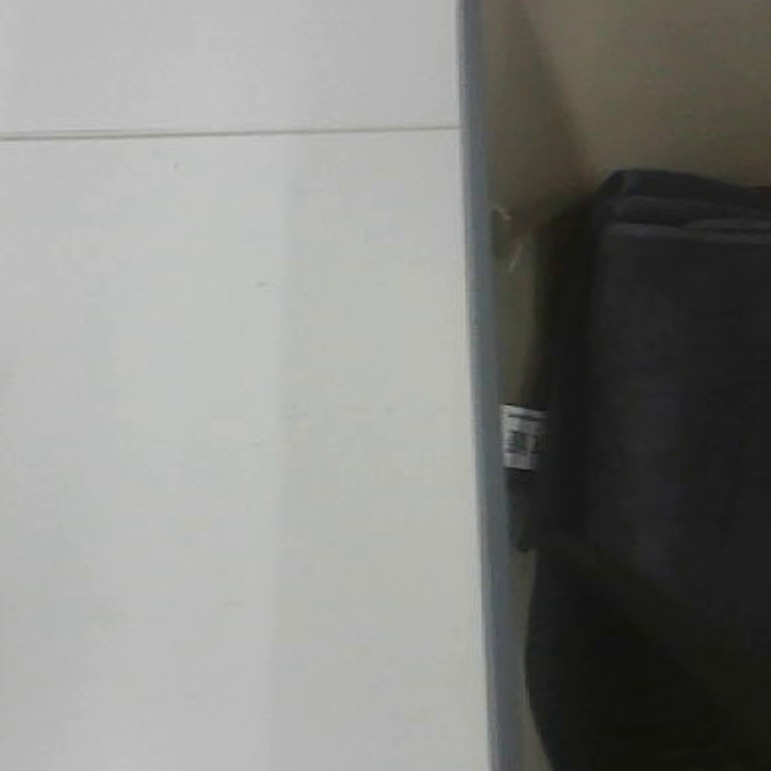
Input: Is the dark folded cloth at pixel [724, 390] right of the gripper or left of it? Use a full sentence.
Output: From the hand's current position, the dark folded cloth at pixel [724, 390] is to the right.
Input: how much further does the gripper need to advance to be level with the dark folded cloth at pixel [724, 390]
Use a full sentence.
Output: Counting only the direction the gripper points, the dark folded cloth at pixel [724, 390] is ahead of the jaw tips by 25.4 centimeters.
